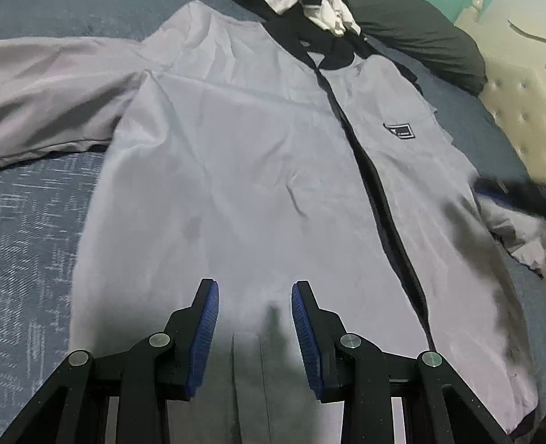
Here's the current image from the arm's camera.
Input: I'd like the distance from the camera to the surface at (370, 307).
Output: 18.8 centimetres.
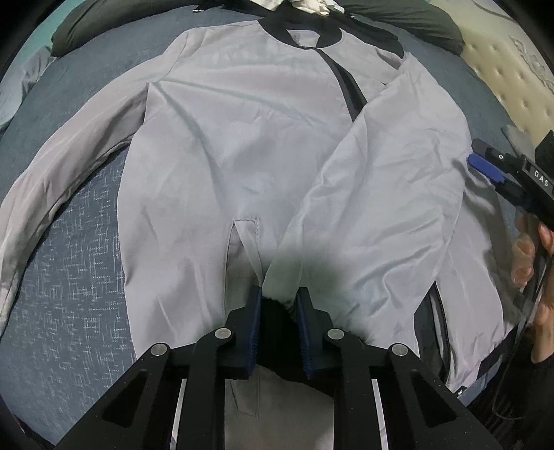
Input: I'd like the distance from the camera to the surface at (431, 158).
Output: 21.3 centimetres.
